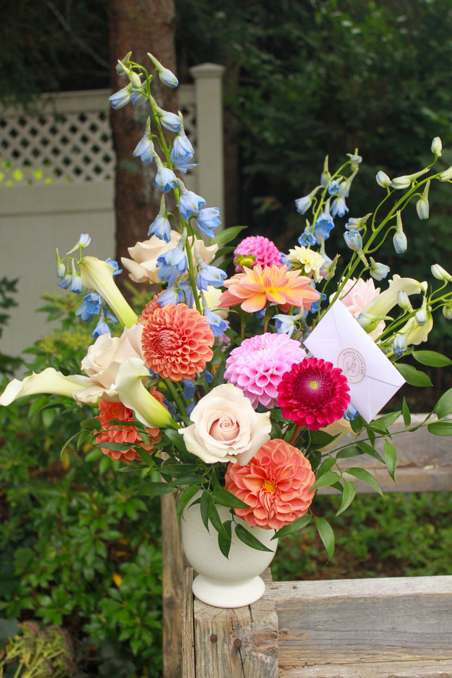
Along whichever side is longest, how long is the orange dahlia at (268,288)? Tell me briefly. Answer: 11.1 cm.
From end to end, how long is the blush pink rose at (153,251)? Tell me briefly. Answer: Looks like 11.9 cm.
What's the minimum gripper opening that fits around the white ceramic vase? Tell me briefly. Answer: 13.8 cm, roughly.
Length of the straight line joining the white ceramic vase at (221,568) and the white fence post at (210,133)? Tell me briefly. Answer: Straight line: 268.7 cm.
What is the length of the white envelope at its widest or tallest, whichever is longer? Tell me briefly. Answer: Around 12.0 cm, longest side.
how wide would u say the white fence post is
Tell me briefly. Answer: Just about 10.5 cm.
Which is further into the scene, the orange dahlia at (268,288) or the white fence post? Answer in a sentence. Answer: The white fence post sits farther back.
